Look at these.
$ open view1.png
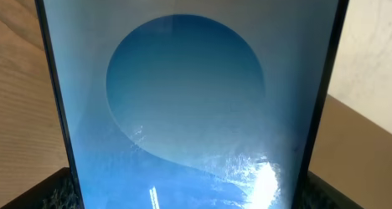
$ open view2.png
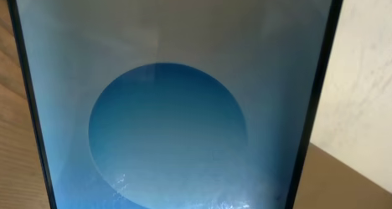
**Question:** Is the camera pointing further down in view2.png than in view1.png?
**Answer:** no

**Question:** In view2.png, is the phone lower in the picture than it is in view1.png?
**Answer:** yes

